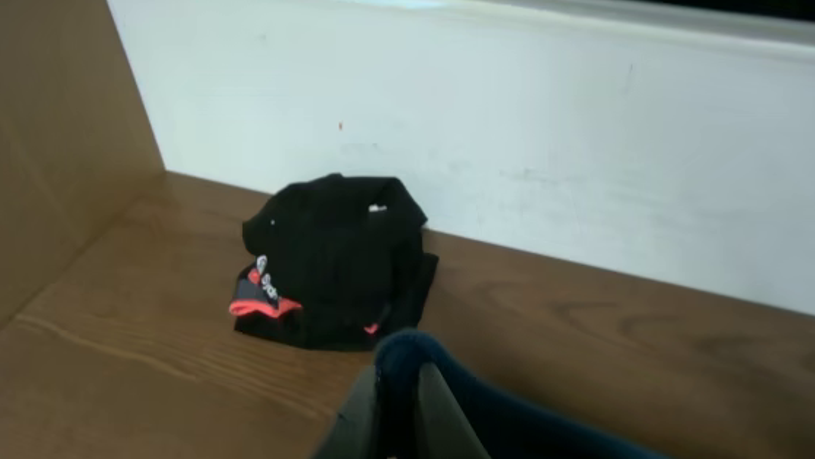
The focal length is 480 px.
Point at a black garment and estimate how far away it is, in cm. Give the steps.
Position in the image: (335, 228)
Endpoints: (332, 348), (345, 177)
Apparent size = √((345 - 332)² + (348 - 177)²) = 171 px
True size ≈ 23.0 cm
Depth = focal length × true size / apparent size = 480 × 23.0 / 171 = 64.6 cm
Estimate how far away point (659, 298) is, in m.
0.705
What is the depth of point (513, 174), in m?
0.681
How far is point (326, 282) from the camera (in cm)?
55.0
